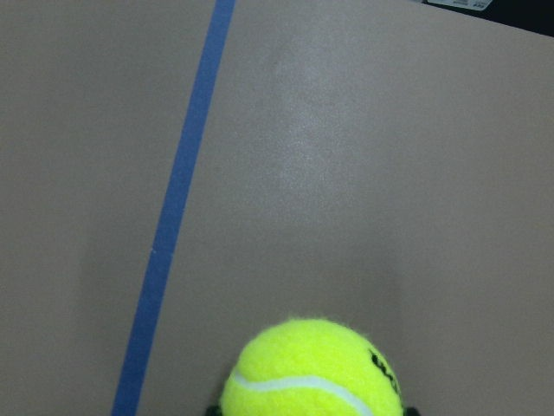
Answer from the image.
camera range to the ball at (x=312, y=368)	13.1 cm.
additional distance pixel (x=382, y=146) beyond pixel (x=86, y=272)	3.3 cm.
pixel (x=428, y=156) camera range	21.1 cm.
